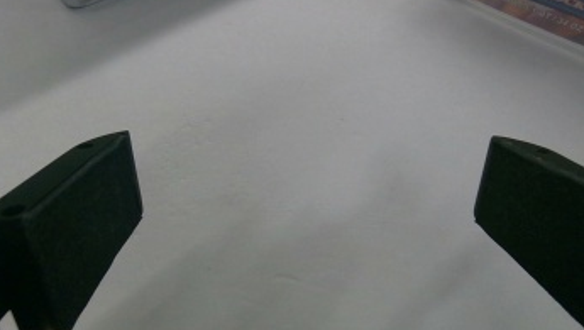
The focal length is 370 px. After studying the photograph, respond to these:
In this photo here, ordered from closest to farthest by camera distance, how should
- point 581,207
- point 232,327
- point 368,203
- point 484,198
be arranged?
point 581,207
point 484,198
point 232,327
point 368,203

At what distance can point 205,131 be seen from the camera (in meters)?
0.152

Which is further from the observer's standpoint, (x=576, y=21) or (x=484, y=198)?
(x=576, y=21)

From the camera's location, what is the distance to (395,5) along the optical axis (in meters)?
0.196

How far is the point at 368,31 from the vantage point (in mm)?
185

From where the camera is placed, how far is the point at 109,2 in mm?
191

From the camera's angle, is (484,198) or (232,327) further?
(232,327)

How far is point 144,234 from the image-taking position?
13.0 centimetres

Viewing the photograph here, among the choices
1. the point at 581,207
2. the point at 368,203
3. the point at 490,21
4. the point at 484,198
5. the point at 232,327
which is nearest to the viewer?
the point at 581,207

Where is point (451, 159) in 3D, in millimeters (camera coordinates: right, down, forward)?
(64, -2, 149)

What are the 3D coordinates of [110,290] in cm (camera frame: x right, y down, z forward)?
(-6.0, 4.1, 12.0)

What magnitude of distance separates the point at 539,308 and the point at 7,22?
0.864 feet

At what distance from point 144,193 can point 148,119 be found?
1.38 inches

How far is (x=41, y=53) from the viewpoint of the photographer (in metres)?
0.172

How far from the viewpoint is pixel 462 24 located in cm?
19.0

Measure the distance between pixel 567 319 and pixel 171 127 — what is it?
0.157 metres

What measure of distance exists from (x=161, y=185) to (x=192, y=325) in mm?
52

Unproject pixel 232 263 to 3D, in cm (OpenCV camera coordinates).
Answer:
(-2.0, 3.4, 12.6)

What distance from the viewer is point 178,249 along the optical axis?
0.128m

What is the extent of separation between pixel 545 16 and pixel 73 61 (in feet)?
0.735

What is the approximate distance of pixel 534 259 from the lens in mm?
77

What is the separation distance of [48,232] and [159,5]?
164mm

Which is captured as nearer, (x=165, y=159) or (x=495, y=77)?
(x=165, y=159)
